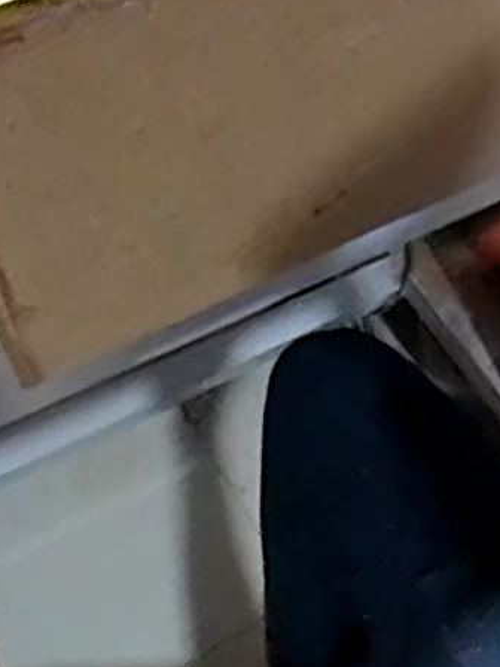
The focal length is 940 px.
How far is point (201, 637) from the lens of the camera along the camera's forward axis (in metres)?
0.99

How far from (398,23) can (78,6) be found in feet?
0.29

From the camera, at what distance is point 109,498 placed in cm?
101.9

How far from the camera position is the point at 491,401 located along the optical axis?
0.97m

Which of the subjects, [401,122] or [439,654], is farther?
[439,654]

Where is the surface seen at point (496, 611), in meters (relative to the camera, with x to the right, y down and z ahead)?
(0.142, 0.159, 0.518)

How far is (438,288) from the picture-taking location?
1018mm

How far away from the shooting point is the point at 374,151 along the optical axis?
0.939 feet

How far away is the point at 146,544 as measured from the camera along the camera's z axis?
1.02 metres

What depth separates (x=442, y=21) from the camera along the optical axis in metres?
0.26

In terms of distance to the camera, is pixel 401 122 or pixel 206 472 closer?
pixel 401 122

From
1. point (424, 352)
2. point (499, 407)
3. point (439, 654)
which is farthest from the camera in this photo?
point (424, 352)

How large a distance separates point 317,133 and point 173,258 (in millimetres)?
53

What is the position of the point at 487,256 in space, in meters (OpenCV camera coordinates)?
(0.253, -0.080, 1.001)

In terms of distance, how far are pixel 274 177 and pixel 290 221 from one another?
0.78 inches

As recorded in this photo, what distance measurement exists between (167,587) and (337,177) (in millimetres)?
796

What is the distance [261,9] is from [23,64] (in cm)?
5.5

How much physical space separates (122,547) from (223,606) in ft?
0.42

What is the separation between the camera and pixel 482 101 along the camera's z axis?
0.29m

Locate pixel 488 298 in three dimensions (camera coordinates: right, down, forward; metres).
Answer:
(0.254, -0.036, 0.995)

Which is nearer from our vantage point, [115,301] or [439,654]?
[115,301]

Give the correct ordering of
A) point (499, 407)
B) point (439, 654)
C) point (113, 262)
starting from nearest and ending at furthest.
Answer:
point (113, 262) < point (439, 654) < point (499, 407)

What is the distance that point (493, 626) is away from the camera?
0.51m
